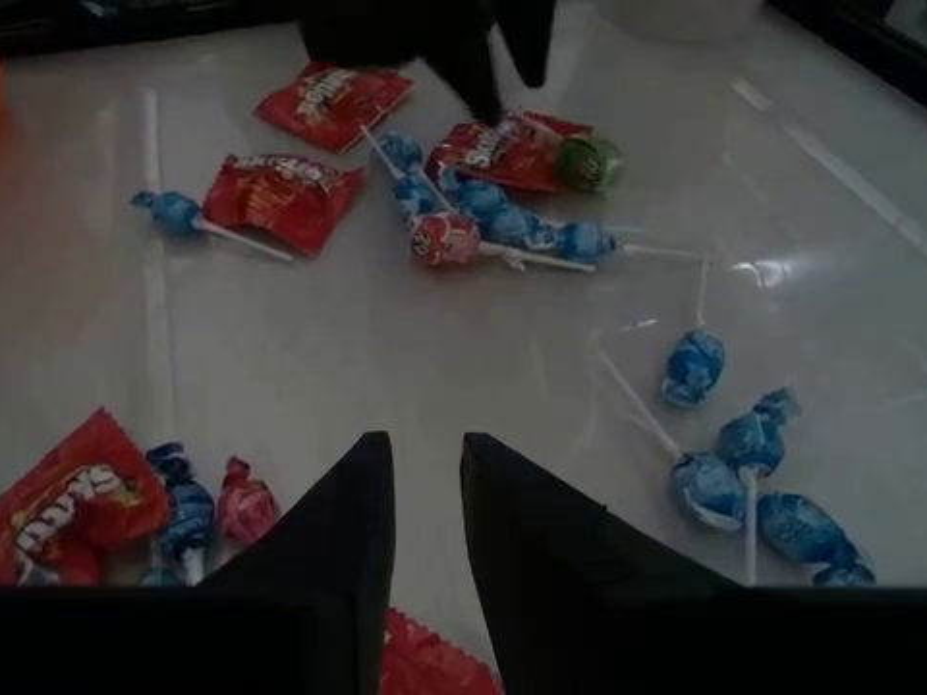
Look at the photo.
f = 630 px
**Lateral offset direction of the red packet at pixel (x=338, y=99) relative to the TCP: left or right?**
left

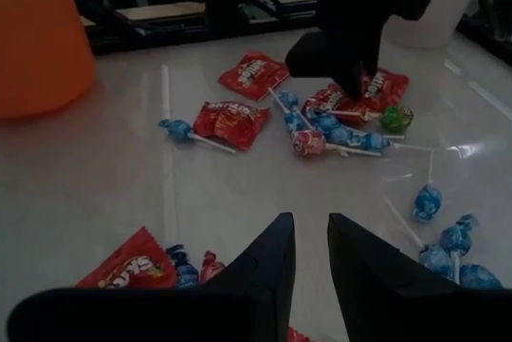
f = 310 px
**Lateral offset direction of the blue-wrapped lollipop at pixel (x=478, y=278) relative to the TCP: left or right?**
right

